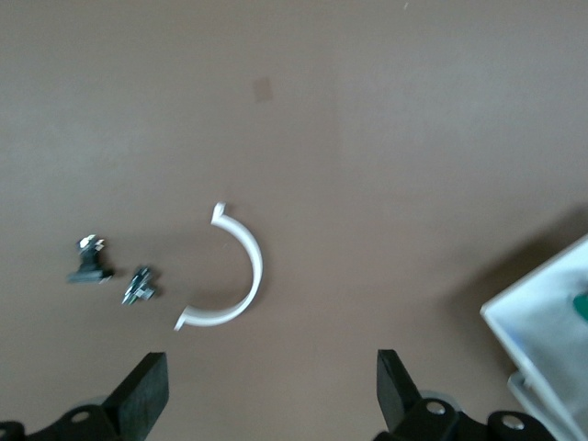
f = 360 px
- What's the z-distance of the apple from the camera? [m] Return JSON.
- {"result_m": null}
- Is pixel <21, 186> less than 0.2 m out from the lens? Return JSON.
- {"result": false}
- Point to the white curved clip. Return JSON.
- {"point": [255, 266]}
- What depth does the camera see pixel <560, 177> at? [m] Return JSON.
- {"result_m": 0.496}
